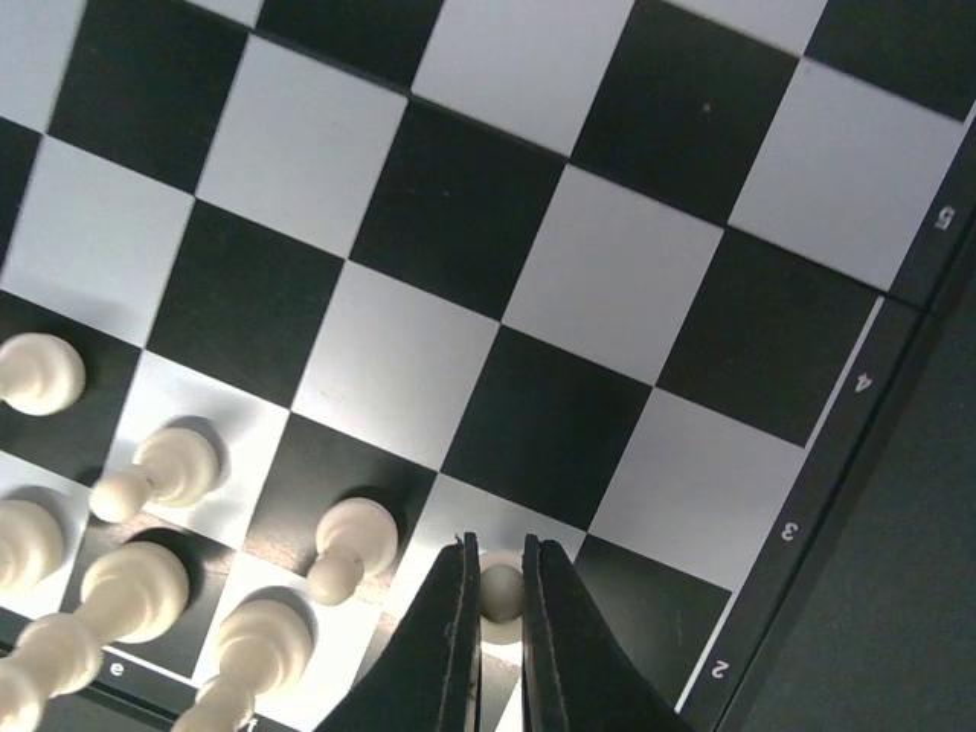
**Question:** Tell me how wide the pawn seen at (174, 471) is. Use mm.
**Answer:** roughly 12 millimeters

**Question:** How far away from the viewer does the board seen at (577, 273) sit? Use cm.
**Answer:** Maybe 11.1 centimeters.

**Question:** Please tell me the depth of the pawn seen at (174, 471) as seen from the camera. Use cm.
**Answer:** Close to 10.9 centimeters.

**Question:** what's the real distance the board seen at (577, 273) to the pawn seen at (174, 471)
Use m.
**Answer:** Roughly 0.083 meters.

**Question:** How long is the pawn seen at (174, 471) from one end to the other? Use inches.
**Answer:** 0.9 inches or so.

